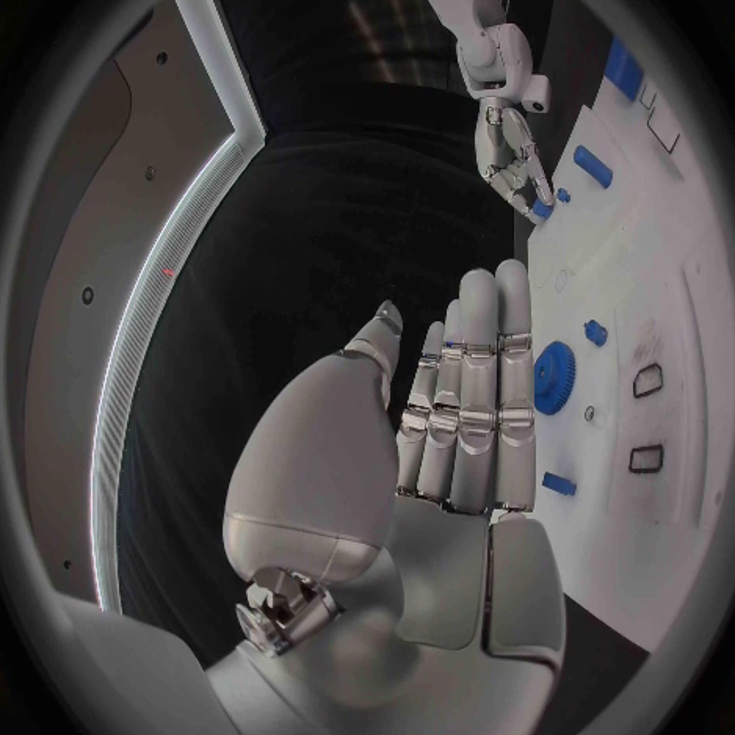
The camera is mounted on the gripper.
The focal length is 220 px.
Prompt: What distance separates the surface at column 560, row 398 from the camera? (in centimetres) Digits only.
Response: 14.4

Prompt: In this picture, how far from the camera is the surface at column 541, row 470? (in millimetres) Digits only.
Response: 152

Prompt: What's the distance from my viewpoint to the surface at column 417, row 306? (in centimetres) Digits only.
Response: 66.0

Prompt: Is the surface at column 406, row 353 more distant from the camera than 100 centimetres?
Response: nope

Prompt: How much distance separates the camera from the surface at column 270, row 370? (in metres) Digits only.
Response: 0.666

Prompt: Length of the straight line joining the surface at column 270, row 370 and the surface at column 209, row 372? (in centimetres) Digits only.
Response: 29.8

